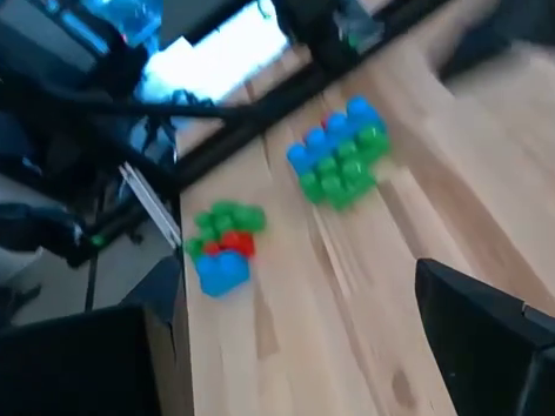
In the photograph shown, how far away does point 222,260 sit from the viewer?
50.2 cm

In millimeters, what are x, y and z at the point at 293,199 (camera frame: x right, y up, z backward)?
(24, 12, -535)

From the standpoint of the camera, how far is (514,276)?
1.062ft

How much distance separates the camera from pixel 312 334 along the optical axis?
0.419 meters

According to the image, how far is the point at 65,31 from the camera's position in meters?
2.338

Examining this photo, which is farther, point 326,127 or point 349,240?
point 326,127

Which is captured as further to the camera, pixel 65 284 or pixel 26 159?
pixel 65 284

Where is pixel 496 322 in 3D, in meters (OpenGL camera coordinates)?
(0.041, -0.021, -0.067)

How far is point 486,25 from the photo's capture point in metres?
0.175

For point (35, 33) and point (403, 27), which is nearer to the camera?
point (403, 27)

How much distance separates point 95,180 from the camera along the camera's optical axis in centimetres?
292.9

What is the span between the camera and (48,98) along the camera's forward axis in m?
0.530

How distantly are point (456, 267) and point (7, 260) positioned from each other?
323.6 cm

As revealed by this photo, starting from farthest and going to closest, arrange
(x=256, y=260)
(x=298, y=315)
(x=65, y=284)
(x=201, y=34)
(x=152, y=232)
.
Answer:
(x=65, y=284), (x=152, y=232), (x=201, y=34), (x=256, y=260), (x=298, y=315)

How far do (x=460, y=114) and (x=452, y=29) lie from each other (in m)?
0.156

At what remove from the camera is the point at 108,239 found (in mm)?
776

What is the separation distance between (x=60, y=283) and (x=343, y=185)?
103.69 inches

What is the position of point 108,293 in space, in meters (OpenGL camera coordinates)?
(-0.929, -0.474, -2.206)

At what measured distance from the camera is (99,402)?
58 mm

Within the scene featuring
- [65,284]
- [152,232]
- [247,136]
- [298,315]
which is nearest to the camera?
[298,315]

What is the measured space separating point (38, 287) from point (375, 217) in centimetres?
293.0

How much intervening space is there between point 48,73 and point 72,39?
0.803ft

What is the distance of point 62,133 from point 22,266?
9.324ft
